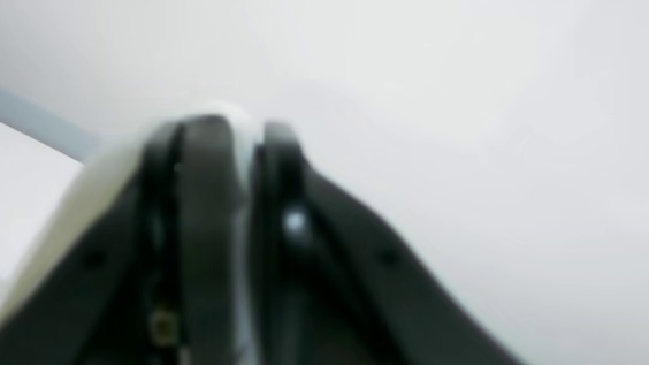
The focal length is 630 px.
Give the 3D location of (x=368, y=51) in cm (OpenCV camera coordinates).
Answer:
(3.8, -12.2, 60.2)

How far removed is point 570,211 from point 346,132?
22.0 cm

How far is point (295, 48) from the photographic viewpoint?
2.021 ft

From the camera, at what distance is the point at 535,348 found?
0.691m

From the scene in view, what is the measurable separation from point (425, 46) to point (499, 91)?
0.077 meters

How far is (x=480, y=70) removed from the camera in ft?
1.926

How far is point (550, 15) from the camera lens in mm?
558

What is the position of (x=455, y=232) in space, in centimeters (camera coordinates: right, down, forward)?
(12.8, 5.0, 65.6)

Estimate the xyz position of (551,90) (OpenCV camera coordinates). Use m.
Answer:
(0.193, -0.079, 0.581)

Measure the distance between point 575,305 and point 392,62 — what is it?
0.995 feet

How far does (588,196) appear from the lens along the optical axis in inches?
24.11

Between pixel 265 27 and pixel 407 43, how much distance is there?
0.137 m

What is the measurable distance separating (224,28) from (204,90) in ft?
0.231

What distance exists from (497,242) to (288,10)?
12.01 inches

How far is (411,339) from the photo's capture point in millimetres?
72

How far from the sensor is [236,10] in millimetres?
615

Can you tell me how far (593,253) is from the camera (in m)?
0.634

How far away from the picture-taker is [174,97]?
668mm
